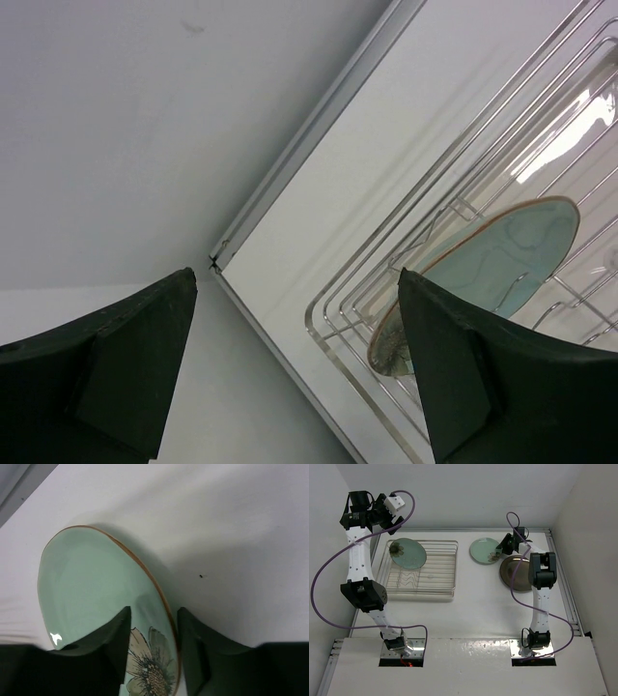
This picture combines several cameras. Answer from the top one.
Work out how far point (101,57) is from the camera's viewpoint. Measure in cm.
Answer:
35.6
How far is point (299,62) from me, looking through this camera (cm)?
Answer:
50.8
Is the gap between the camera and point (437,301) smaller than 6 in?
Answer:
yes
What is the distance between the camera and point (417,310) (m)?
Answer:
0.123
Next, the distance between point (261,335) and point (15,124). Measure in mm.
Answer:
395
